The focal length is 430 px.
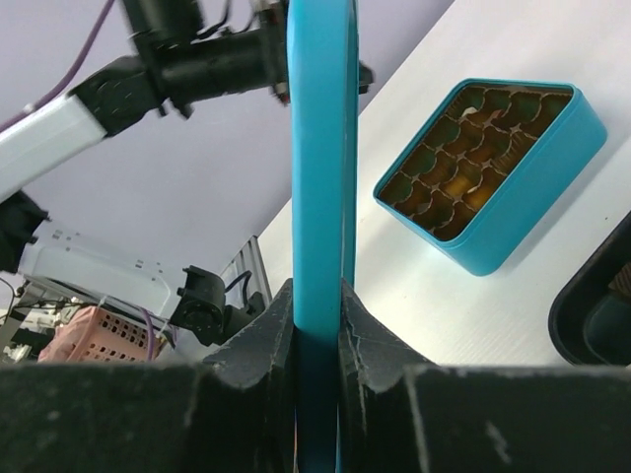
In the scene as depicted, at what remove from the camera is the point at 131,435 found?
0.03m

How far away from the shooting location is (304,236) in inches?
3.57

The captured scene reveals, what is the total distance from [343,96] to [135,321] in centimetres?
99.4

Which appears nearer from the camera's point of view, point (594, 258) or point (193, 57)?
point (594, 258)

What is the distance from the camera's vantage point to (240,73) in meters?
0.42

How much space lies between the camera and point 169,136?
0.82 metres

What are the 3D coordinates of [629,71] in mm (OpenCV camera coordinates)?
(299, -157, 398)

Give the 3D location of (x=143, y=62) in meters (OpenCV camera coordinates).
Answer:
(-0.168, -0.170, 0.417)

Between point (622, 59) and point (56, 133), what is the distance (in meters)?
0.57

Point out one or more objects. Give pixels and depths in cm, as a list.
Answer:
- lid (319, 148): 8.4 cm

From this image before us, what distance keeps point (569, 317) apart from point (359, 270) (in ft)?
0.94

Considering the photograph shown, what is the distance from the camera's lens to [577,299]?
30.6cm

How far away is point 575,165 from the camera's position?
14.82 inches

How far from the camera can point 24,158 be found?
44.9 cm

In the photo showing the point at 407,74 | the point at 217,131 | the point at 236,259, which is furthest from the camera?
the point at 236,259

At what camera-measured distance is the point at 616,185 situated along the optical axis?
0.35m

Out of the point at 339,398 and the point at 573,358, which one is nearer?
the point at 339,398

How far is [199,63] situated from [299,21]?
383 mm
